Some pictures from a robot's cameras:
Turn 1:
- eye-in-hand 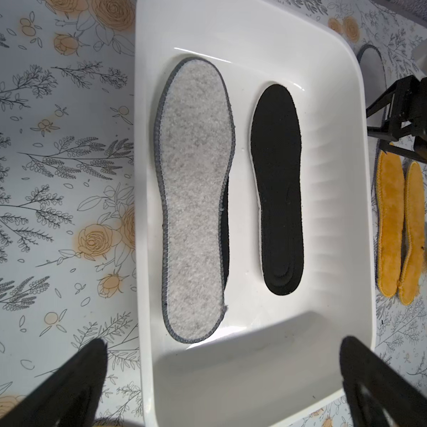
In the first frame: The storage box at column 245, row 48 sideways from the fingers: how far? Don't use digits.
Right by three centimetres.
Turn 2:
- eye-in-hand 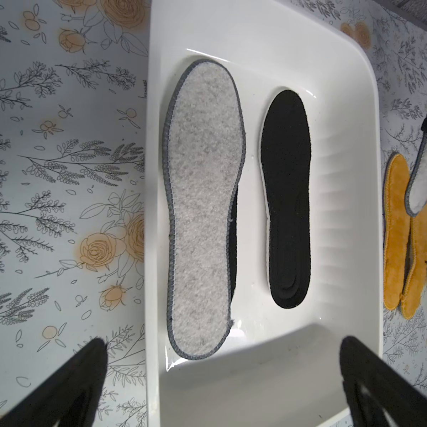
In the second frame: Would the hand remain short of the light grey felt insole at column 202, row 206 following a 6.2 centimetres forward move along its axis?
Yep.
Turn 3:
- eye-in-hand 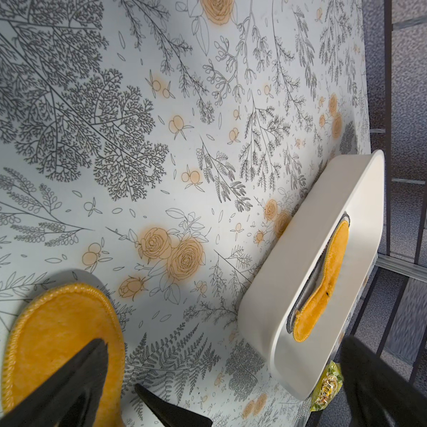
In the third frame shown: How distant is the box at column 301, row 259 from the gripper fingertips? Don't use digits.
Twenty-two centimetres.
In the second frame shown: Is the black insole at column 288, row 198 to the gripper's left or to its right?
Right.
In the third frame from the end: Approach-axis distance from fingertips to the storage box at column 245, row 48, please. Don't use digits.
Twenty-four centimetres.
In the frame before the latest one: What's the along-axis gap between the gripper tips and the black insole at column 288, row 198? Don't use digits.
Nineteen centimetres.
